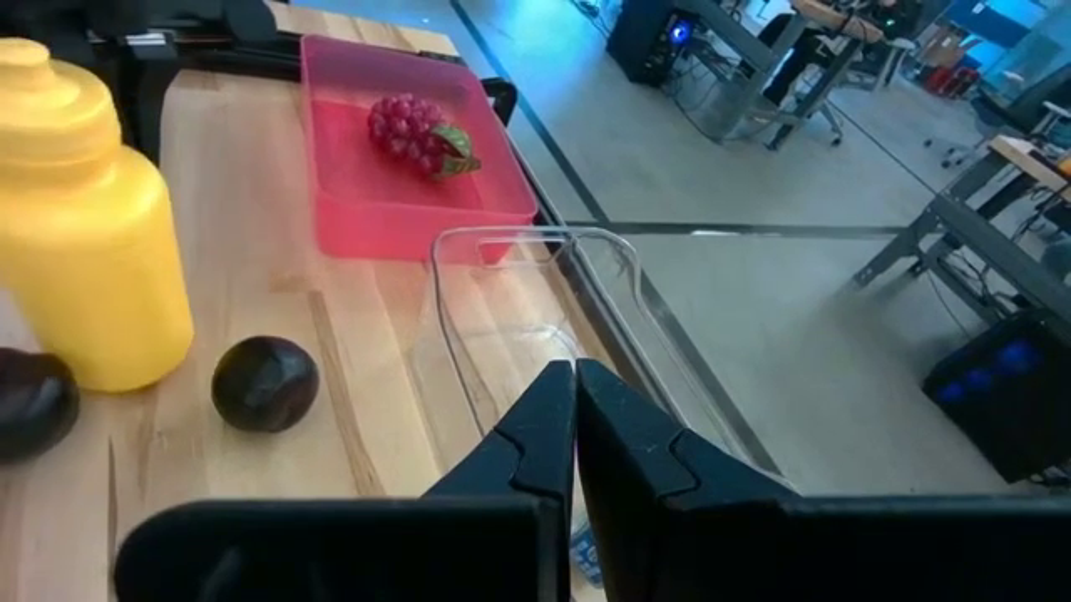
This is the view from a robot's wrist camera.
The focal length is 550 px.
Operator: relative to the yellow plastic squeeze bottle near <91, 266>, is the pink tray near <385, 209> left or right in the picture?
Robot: right
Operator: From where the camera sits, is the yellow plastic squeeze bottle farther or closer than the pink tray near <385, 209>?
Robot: closer
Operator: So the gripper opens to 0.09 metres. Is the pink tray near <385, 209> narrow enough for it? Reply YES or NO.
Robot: NO
